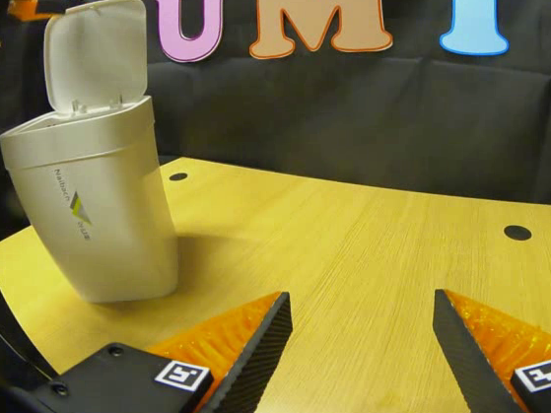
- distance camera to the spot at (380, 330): 33.1 cm.
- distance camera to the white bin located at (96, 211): 33.8 cm.
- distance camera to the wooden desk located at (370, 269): 43.8 cm.
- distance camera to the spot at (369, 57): 65.0 cm.
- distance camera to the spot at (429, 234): 49.2 cm.
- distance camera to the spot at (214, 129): 94.9 cm.
